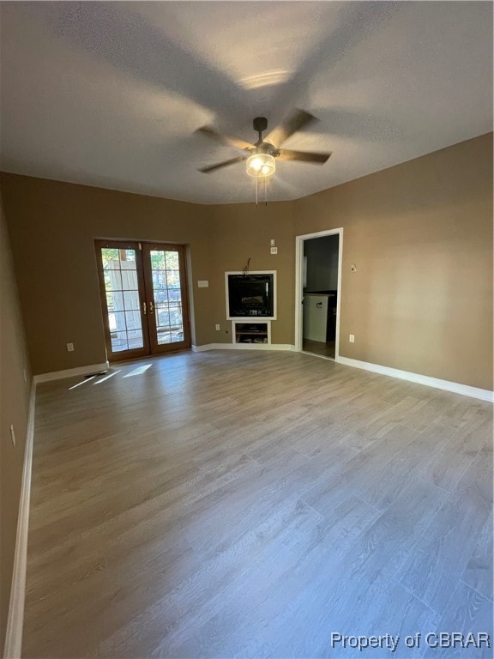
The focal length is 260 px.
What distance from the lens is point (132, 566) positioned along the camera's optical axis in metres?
1.31

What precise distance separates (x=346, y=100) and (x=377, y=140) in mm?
865

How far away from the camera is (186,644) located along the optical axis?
40.4 inches

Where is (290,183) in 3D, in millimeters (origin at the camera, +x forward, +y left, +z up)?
(3900, -641, 2165)

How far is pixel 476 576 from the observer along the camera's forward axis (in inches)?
49.0

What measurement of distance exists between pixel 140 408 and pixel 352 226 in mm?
3841

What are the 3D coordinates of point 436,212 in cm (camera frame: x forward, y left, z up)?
(312, -225, 139)

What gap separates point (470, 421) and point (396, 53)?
3.05 meters

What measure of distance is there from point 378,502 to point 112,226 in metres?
4.70

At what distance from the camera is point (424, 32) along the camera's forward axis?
5.15ft

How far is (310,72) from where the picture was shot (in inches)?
72.3

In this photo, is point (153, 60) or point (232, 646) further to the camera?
point (153, 60)

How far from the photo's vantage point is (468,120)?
2.45 metres

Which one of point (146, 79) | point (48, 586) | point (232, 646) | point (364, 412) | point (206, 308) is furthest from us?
point (206, 308)

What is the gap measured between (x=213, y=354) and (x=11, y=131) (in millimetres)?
3799

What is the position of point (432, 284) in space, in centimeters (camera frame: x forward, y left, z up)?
(326, -230, 56)

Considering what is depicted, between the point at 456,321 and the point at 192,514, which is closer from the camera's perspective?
the point at 192,514

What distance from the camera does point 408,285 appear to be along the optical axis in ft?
11.4

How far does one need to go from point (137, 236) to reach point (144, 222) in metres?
0.27

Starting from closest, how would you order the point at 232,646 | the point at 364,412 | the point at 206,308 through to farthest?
the point at 232,646, the point at 364,412, the point at 206,308

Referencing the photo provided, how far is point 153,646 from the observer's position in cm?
102

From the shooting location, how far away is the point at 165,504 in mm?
1676

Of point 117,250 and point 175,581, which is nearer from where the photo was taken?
point 175,581
